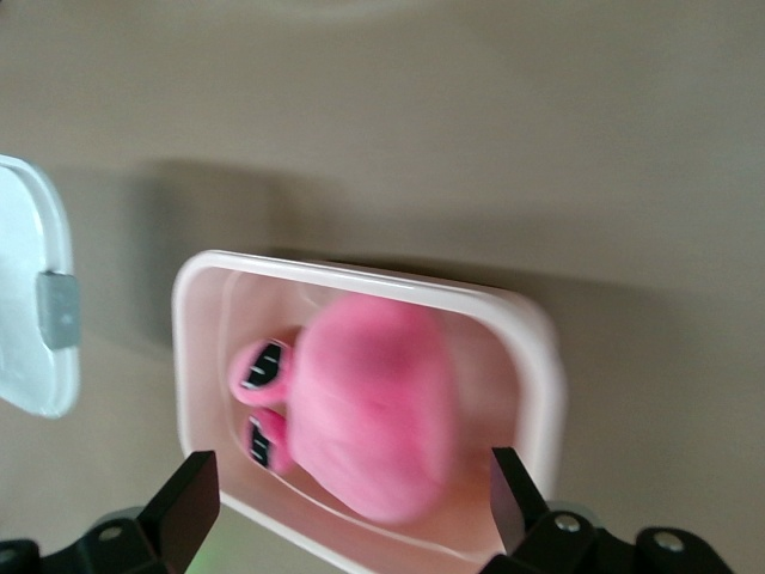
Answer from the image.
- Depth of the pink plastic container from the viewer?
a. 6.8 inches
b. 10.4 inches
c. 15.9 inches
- c
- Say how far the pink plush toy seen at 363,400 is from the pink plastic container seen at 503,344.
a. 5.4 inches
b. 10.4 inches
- a
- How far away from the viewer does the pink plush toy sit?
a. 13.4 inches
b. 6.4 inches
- a
